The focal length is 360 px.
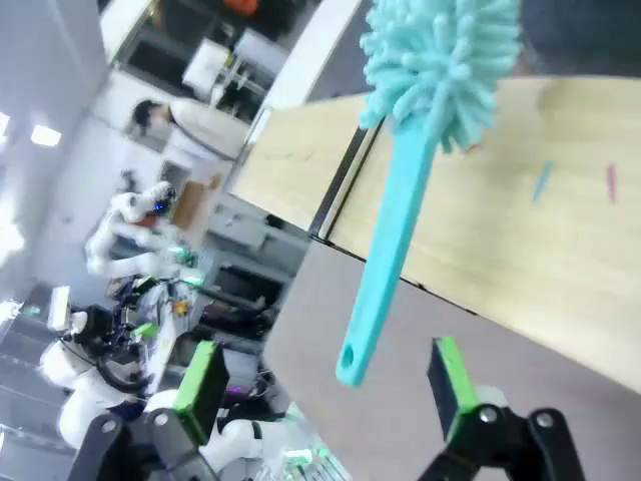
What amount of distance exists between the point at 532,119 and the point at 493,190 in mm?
66

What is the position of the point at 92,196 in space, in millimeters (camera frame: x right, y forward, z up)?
(-3301, 4498, 751)

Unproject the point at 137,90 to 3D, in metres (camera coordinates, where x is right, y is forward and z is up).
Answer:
(-2.588, 4.341, 2.236)

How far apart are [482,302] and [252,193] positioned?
471mm

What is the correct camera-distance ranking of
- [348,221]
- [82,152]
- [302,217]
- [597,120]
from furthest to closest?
[82,152] → [302,217] → [348,221] → [597,120]

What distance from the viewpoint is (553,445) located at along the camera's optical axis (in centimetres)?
7.0

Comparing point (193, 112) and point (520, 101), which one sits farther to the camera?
point (193, 112)

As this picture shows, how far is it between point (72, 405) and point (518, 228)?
83.2 cm

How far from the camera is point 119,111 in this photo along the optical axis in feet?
14.170

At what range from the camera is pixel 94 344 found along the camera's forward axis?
0.502m

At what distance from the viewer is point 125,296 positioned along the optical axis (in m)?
0.549

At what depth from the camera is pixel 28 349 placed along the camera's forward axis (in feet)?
11.468

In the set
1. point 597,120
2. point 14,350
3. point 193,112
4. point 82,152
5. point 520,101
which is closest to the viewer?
point 597,120

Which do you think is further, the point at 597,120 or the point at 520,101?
the point at 520,101

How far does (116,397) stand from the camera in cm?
58.3

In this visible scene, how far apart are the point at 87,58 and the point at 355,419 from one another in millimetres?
4193

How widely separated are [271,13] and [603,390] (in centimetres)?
568.7

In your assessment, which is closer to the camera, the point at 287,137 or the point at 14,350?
the point at 287,137

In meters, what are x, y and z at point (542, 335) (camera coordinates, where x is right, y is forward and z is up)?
(0.132, 0.184, -0.051)

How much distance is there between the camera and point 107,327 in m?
0.522

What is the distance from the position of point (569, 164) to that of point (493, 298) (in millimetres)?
105

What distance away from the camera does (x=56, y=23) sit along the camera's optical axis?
1.802 m

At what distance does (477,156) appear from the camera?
0.266 m
